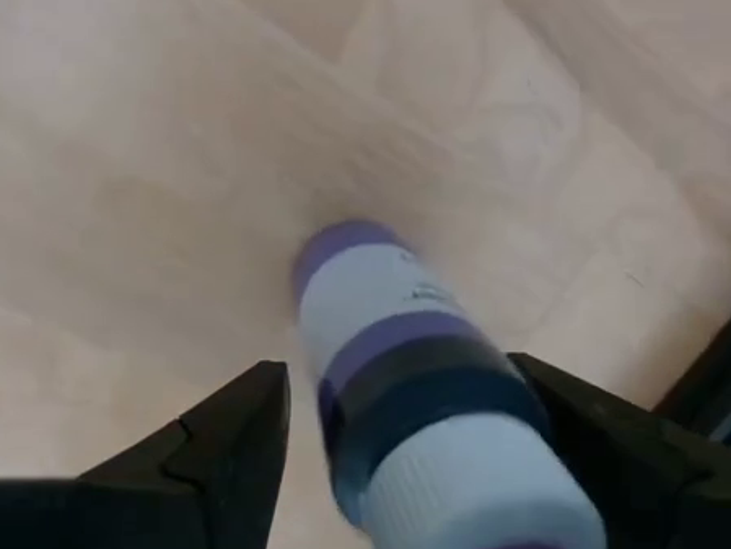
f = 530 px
Input: What distance is the purple bottle located at (419, 386) from the camera at? Use a full sentence.
Output: In this image, the depth of the purple bottle located at (419, 386) is roughly 76 mm.
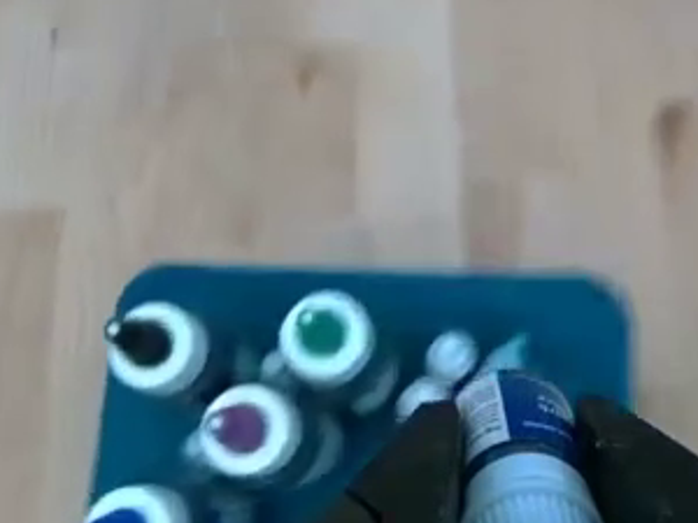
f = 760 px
Input: What distance is the spot at pixel (513, 396) from the camera at? Use a full sentence.
Output: In this image, the depth of the spot at pixel (513, 396) is roughly 97 mm.
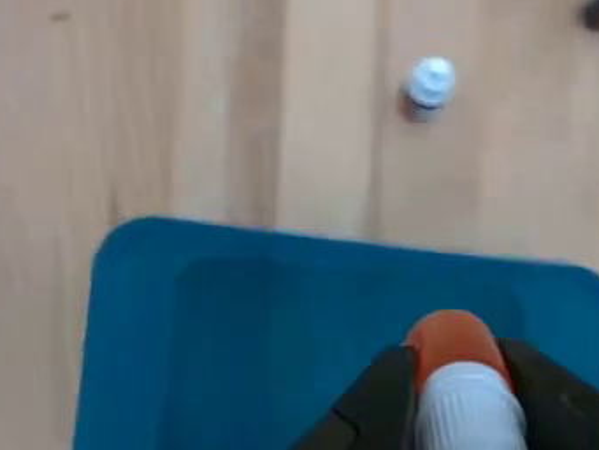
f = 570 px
Input: What distance is the spot at pixel (245, 382) from the camera at? Use a full sentence.
Output: In this image, the depth of the spot at pixel (245, 382) is roughly 256 mm.
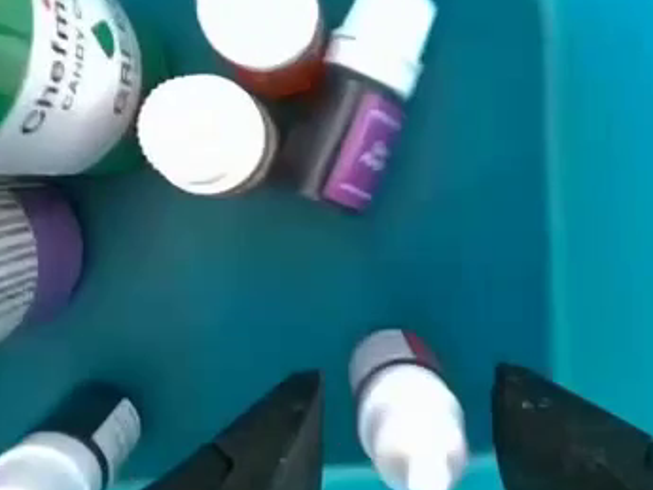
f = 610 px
Input: What distance is the spot at pixel (640, 415) from the camera at? Use a full sentence.
Output: In this image, the depth of the spot at pixel (640, 415) is roughly 117 mm.
